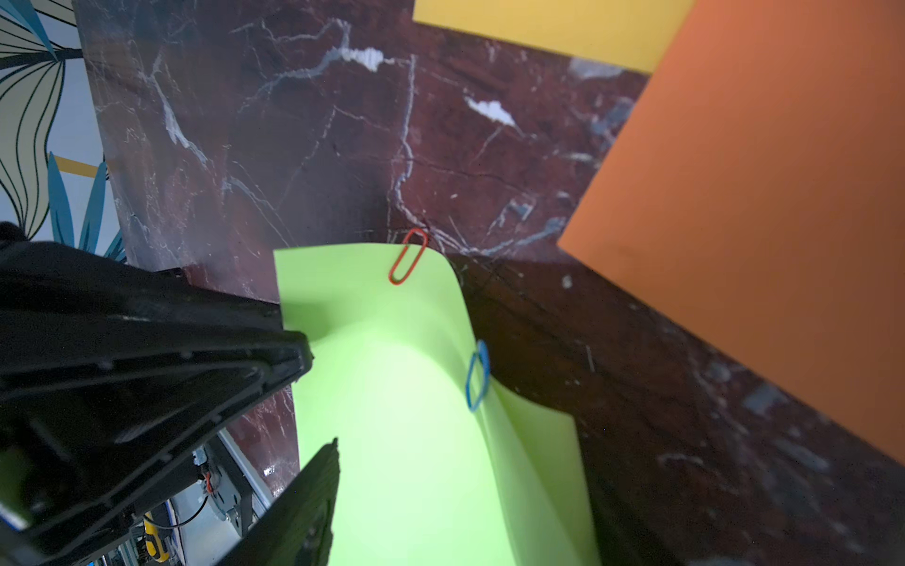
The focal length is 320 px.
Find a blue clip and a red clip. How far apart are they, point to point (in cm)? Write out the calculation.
Blue clip: at (482, 352), depth ≈ 10.2 cm
Red clip: at (397, 281), depth ≈ 11.5 cm
Gap across the image ≈ 3.6 cm
Depth gap = 11.5 - 10.2 = 1.3 cm
Straight-line distance = √(gap across the image² + depth gap²) = √(3.6² + 1.3²) = 3.8 cm
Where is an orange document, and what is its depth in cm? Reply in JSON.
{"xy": [740, 217], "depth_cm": 6.1}
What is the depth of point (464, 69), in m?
0.09
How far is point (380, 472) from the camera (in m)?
0.14
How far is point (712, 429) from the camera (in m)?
0.07
